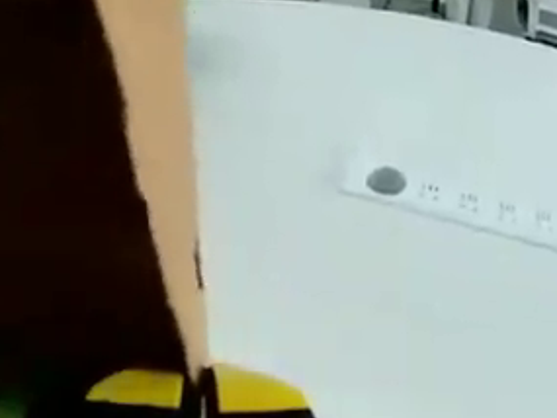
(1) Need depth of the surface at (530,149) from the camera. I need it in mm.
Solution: Its depth is about 432 millimetres.
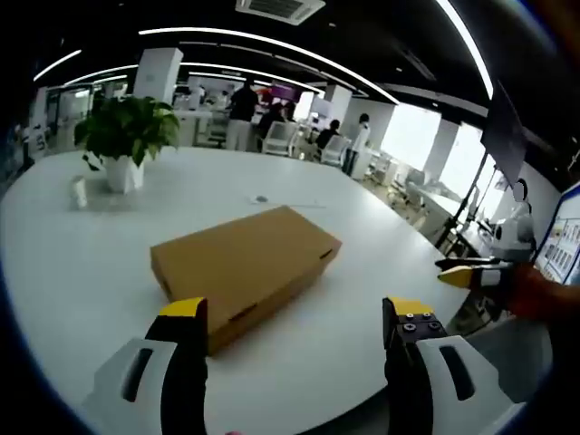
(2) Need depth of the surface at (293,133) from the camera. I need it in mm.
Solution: Its depth is about 2808 millimetres.
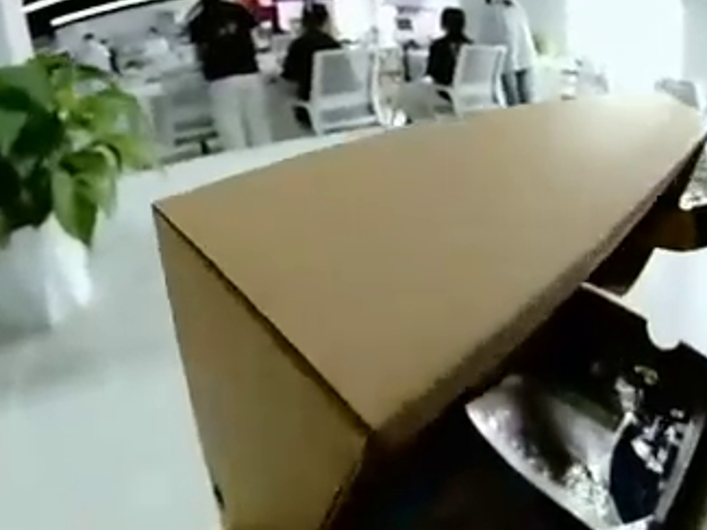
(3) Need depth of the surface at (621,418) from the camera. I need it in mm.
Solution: Its depth is about 229 millimetres.
